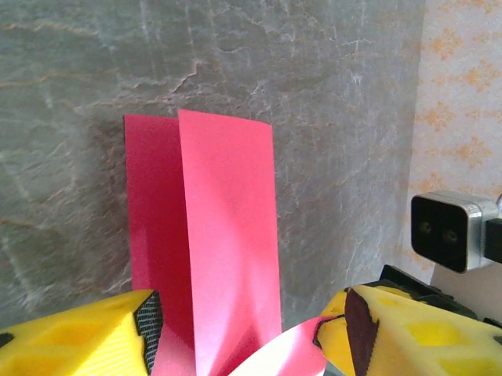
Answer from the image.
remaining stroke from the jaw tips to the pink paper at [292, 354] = 34 mm.
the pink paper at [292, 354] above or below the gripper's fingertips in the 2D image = Below.
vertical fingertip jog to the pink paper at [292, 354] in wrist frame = Down: 71 mm.
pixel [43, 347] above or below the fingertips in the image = Below.
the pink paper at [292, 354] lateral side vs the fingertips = Right.
